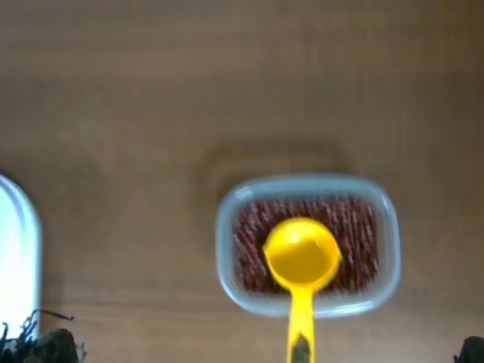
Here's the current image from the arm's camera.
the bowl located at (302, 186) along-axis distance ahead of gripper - 26.6 centimetres
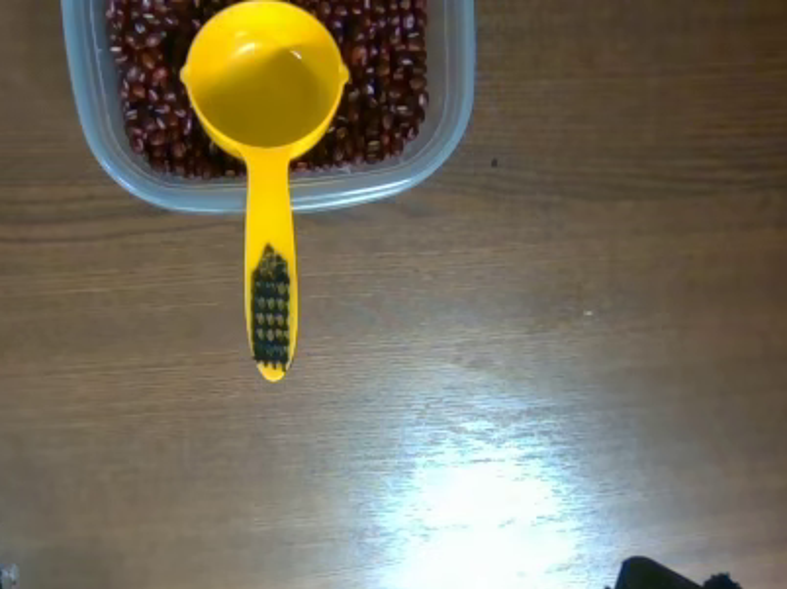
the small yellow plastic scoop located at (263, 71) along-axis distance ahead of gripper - 22.8 centimetres
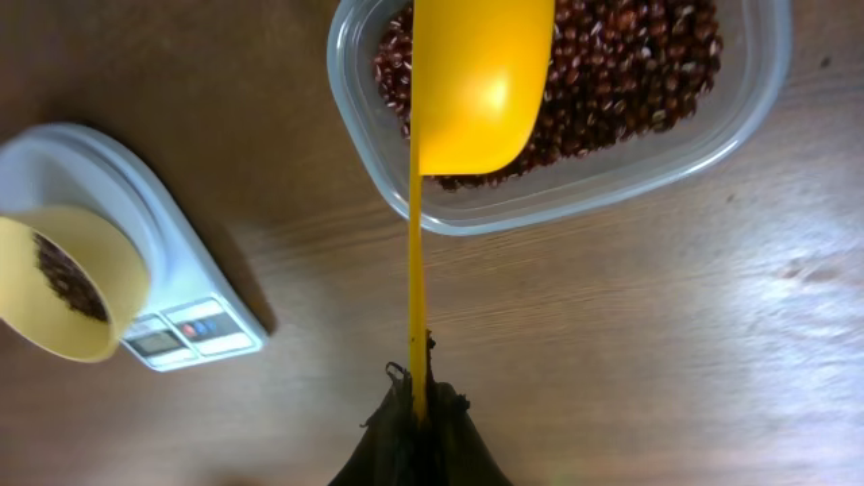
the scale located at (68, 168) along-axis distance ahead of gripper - 22.1 centimetres
